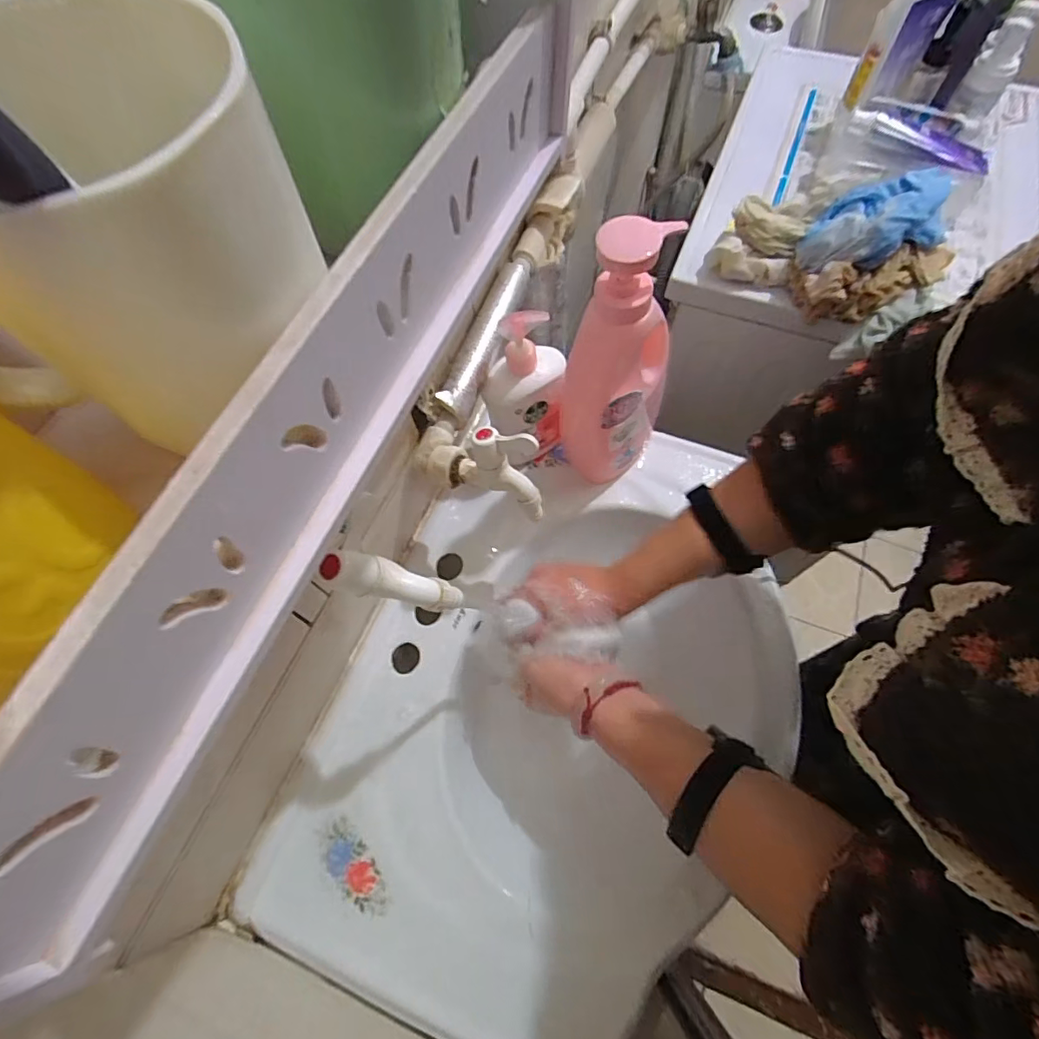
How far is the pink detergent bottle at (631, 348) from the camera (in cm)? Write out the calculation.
Edge pixels: (643, 216), (594, 485)
Actual span: about 26.2 cm
Span in the image = sqrt((643 - 594)^2 + (485 - 216)^2) = 273 px
Focal length: about 520 px
Distance = focal length * actual span / span in the image = 520 * 26.2 / 273 = 49.9 cm
